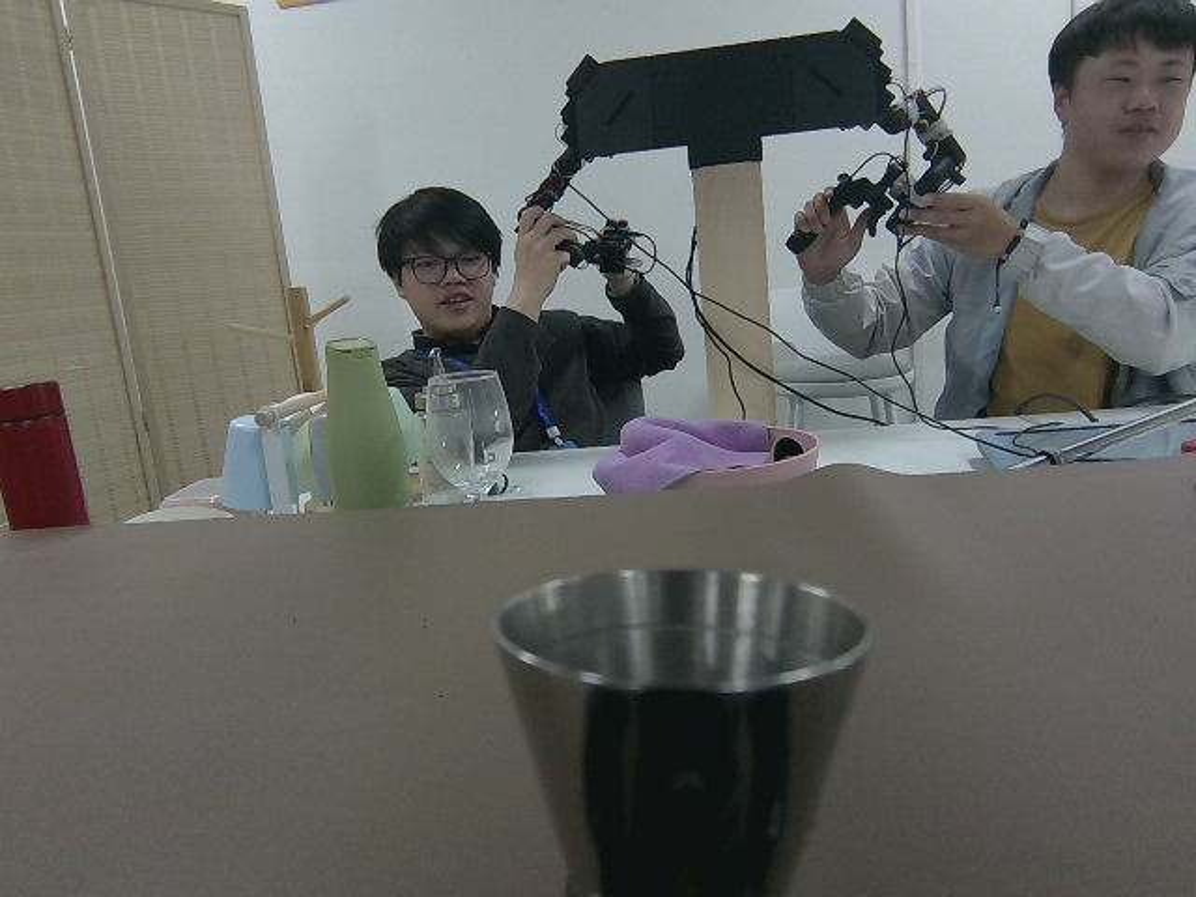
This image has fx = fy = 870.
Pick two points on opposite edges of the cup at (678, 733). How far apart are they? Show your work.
True size ~ 7.7 cm
Opposite edges: (526, 733), (836, 733)
Size in the image = 836 - 526 = 310 px
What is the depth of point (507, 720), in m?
0.349
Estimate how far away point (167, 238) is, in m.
1.882
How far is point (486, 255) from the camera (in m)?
1.439
